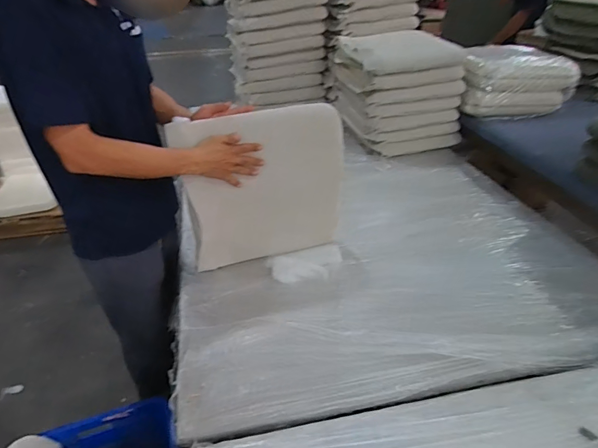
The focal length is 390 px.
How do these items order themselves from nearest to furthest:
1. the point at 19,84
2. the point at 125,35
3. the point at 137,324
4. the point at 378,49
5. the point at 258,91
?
1. the point at 19,84
2. the point at 125,35
3. the point at 137,324
4. the point at 378,49
5. the point at 258,91

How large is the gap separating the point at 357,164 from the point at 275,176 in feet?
1.907

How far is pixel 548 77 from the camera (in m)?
1.579

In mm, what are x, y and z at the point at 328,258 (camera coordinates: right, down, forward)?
(86, 100, 1157)

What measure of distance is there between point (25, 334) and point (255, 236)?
1375 mm

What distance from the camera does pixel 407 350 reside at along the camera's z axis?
35.02 inches

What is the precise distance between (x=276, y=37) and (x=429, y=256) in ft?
4.105

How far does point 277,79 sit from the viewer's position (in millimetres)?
1973

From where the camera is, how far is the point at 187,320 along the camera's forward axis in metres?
0.990

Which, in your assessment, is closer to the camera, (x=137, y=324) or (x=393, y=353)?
(x=393, y=353)

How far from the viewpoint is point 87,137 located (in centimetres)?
75.5

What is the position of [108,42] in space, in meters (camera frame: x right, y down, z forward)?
(-0.403, -0.384, 0.809)

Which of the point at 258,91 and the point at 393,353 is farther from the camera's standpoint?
the point at 258,91

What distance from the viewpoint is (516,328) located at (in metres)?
0.953

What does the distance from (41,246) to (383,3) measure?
2.296m

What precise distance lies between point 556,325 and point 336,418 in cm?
57.0

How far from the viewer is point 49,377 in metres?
1.598

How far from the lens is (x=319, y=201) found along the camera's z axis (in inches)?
44.12

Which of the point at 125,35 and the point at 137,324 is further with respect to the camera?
the point at 137,324

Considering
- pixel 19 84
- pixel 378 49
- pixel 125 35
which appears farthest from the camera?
pixel 378 49

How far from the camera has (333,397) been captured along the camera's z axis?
2.644ft

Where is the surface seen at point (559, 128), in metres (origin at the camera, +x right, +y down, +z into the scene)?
(1.138, -0.420, 1.788)

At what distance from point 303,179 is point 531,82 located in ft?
3.596
